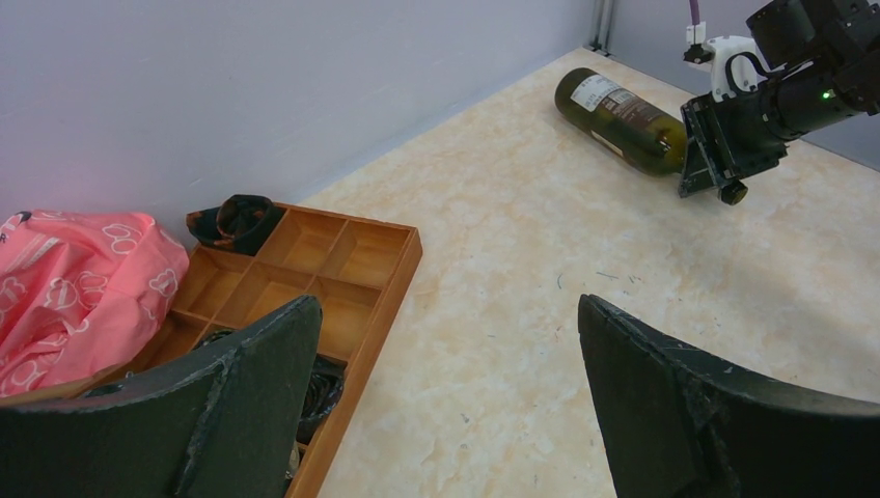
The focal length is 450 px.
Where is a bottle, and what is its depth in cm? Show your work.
Position in the image: (633, 129)
Edges: (608, 147), (638, 98)
Apparent size = √((638 − 608)² + (147 − 98)²) = 57 px
True size ≈ 7.2 cm
Depth = focal length × true size / apparent size = 450 × 7.2 / 57 = 56.8 cm
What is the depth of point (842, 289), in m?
0.468
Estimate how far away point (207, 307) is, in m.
0.532
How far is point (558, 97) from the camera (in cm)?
66.7
